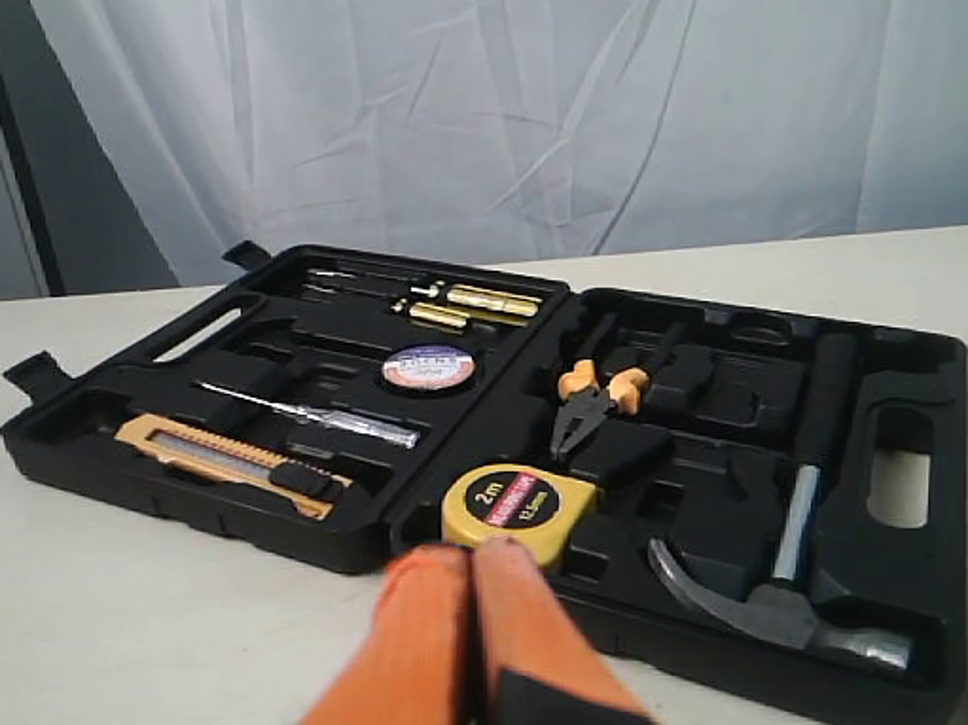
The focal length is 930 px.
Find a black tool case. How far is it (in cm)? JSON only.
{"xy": [692, 472], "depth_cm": 43.0}
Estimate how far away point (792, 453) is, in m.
0.441
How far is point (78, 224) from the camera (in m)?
1.008
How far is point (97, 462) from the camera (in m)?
0.448
